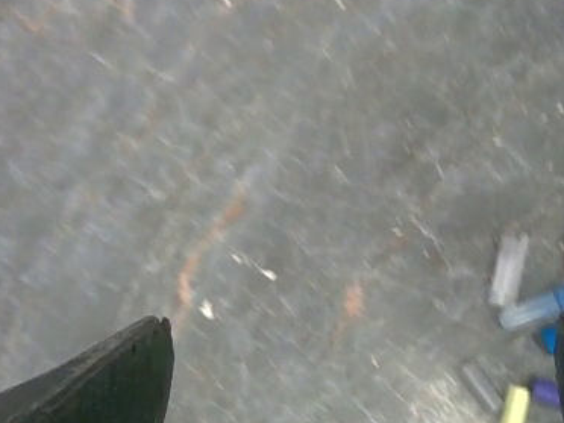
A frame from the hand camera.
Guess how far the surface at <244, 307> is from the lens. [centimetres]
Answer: Roughly 41.9 cm.
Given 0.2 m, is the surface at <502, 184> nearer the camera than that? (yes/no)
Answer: No.
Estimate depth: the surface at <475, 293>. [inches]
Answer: Roughly 14.6 in.
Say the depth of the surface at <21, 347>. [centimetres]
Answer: Roughly 47.1 cm.
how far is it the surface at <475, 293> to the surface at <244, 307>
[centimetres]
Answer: Roughly 14.4 cm.
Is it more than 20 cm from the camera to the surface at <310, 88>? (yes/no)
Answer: Yes.
